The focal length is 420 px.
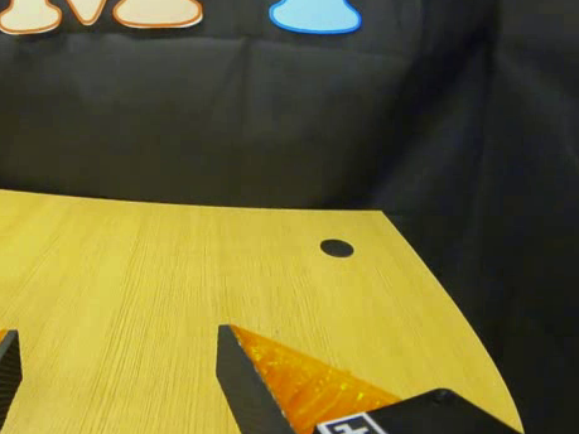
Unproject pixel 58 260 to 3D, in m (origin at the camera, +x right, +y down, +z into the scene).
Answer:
(-0.291, 0.068, 0.474)

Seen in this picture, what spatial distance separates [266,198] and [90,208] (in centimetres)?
31.1

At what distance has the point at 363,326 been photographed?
487 millimetres

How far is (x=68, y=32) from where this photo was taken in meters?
0.523

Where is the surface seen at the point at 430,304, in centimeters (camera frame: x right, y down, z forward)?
(20.8, 13.4, 54.8)

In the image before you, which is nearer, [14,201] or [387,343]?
[387,343]

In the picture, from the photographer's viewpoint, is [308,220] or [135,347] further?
[308,220]

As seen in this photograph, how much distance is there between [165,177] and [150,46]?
0.829ft

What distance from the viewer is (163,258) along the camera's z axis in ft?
1.774

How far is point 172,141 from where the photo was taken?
65.5 cm

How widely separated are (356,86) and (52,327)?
611 mm

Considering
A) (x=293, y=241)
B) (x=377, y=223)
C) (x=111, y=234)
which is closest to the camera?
(x=111, y=234)

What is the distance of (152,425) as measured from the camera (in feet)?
0.975

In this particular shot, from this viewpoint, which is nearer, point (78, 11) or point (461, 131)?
point (78, 11)

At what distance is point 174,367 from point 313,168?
479 millimetres

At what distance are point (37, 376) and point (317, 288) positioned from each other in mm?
358

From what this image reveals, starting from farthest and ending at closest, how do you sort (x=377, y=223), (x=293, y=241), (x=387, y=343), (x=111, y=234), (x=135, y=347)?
(x=377, y=223) → (x=293, y=241) → (x=111, y=234) → (x=387, y=343) → (x=135, y=347)

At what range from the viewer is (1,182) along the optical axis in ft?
2.033

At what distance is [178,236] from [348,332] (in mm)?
298

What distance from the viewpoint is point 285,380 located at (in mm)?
120

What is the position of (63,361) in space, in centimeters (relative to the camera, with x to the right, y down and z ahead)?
(-19.7, 16.2, 33.0)

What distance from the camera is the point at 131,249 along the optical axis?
54.2 cm

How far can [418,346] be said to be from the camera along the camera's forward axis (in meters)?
0.464
